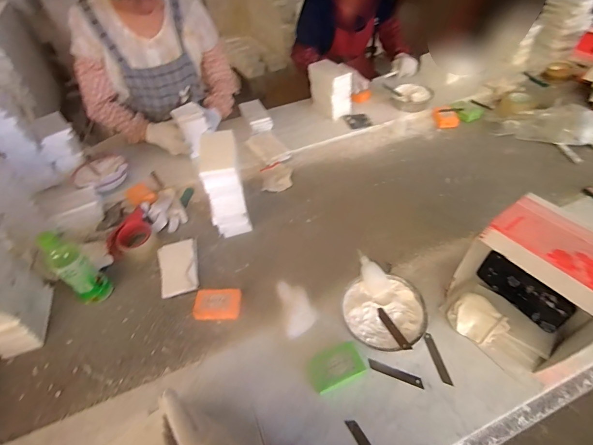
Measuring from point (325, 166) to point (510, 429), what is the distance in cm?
76.6

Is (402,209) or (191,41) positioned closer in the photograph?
(402,209)

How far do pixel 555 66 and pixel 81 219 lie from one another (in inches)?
71.96

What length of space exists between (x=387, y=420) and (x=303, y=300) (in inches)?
9.98

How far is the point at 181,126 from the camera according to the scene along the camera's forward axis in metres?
1.008

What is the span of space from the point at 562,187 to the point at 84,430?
125.6 cm

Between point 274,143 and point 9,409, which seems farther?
point 274,143

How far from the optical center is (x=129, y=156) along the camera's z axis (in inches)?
41.76

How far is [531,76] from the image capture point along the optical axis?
1361 mm

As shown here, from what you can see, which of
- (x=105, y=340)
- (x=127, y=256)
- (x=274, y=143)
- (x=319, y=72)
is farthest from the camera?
(x=319, y=72)

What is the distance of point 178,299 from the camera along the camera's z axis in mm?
730

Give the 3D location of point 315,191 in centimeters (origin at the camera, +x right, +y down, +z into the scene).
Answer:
(5.5, -9.0, 94.7)

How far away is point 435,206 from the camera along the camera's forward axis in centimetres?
86.5

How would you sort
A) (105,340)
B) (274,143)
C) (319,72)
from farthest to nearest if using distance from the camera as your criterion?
1. (319,72)
2. (274,143)
3. (105,340)

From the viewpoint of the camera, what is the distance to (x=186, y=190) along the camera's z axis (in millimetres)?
982

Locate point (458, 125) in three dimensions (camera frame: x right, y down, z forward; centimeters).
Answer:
(56.7, -34.1, 112.6)

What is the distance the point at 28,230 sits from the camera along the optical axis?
2.436 ft

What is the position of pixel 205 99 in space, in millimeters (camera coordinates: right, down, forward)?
(-327, -444, 1160)

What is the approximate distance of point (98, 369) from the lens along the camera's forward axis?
65.1cm

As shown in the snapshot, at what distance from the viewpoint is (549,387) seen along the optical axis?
1.867ft

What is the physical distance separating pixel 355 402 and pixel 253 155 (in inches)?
30.95

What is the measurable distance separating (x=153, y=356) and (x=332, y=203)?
1.866 feet

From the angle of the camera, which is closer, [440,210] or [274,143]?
[440,210]
